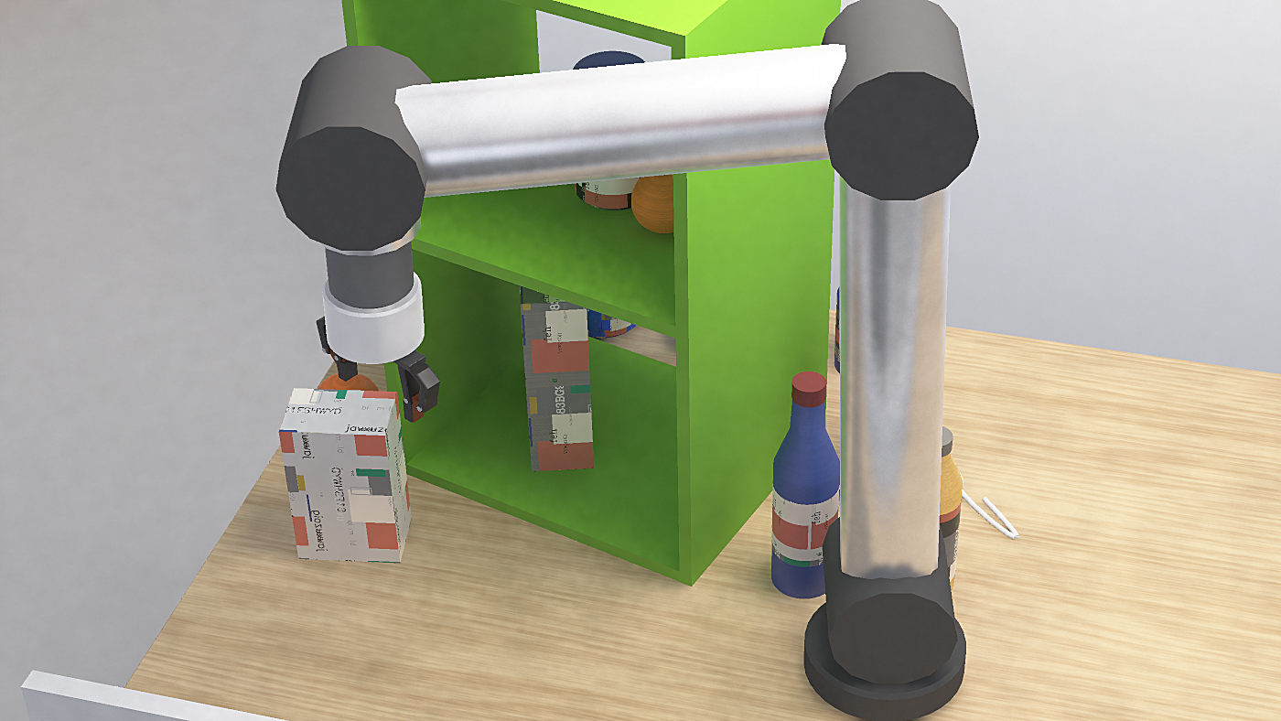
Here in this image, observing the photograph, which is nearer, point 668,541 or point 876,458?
point 876,458

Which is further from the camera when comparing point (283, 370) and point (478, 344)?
point (283, 370)

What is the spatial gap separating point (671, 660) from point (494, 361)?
44.0 cm

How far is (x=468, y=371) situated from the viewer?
7.343ft

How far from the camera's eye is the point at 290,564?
209.2 centimetres

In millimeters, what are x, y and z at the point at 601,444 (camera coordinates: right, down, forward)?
(-39, 84, 2204)

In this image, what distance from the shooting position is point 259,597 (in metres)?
2.055

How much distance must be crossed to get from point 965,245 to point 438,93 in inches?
48.61

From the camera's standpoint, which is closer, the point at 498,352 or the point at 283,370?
the point at 498,352

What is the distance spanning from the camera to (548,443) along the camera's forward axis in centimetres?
215.1

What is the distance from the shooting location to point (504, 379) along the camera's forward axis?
7.521 feet

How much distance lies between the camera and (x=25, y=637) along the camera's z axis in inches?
124.82

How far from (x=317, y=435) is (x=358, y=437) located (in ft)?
0.122

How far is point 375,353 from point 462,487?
1.514 feet

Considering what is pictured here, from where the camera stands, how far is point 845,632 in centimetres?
186.0

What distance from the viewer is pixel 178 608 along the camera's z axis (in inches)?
80.54

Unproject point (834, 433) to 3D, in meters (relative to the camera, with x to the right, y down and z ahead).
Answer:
(0.197, 0.074, 2.230)
